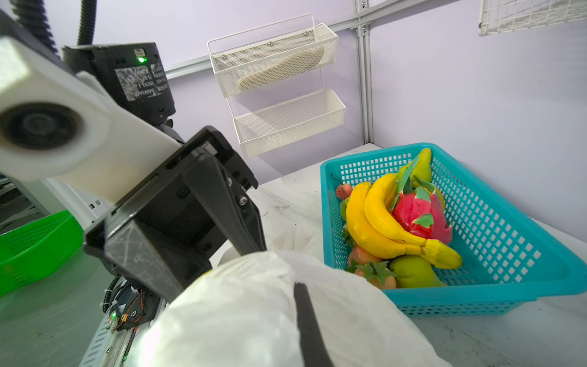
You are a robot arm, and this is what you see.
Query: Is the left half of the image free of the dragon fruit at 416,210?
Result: yes
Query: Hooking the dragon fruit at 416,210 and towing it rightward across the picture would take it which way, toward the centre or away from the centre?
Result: away from the centre
